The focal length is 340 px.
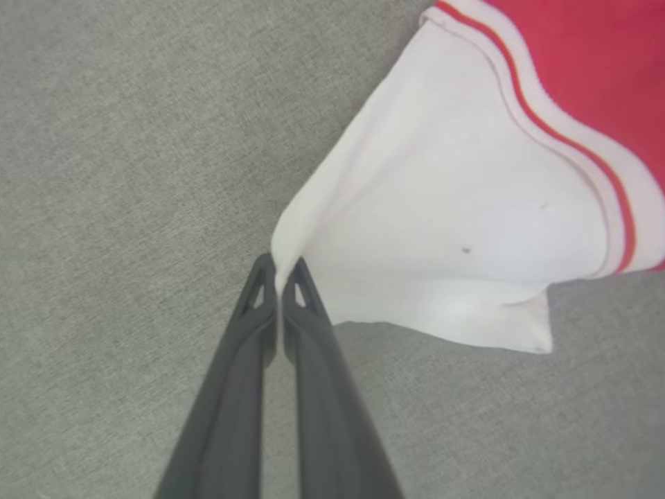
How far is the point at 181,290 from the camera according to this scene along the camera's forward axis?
0.15 m

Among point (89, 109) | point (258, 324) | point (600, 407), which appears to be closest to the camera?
point (258, 324)

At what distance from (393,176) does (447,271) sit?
0.05 meters

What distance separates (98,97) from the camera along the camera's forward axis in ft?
0.47

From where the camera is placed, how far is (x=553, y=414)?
0.539ft

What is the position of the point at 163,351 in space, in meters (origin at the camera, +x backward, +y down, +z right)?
(-0.146, 0.046, -0.076)

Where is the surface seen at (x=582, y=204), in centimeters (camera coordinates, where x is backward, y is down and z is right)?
(-15.3, -2.0, 10.6)

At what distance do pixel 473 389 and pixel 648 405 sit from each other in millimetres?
90

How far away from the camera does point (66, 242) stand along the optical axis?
0.14m

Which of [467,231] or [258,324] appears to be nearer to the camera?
[258,324]

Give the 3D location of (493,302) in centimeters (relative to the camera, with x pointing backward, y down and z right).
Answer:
(-15.3, 2.3, 6.9)

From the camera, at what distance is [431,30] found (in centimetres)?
15.1

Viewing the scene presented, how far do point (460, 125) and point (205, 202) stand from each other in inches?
4.66

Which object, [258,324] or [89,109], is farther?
[89,109]

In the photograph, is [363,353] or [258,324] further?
[363,353]

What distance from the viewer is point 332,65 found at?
0.487ft

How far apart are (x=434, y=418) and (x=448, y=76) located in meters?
0.15

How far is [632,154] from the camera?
0.513 feet

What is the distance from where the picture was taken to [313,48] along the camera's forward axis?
5.83 inches

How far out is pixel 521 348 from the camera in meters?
0.16

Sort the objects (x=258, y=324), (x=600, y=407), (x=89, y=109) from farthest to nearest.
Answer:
1. (x=600, y=407)
2. (x=89, y=109)
3. (x=258, y=324)

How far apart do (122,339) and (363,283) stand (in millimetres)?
112

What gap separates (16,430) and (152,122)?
6.47 inches
